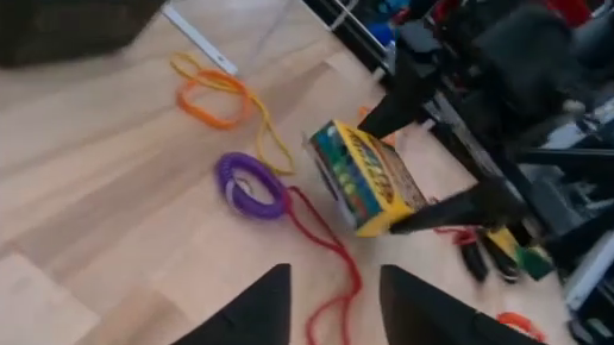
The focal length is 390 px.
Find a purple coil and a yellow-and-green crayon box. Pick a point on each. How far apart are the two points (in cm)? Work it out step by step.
Purple coil: at (235, 161), depth ≈ 25.1 cm
Yellow-and-green crayon box: at (359, 162), depth ≈ 24.8 cm
Offset in the image plane ≈ 8.1 cm
Depth offset = 25.1 - 24.8 = 0.3 cm
Distance = √(offset in the image plane² + depth offset²) = √(8.1² + 0.3²) = 8.1 cm
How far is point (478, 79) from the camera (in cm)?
25.9
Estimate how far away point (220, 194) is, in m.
0.234
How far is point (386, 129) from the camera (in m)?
0.305
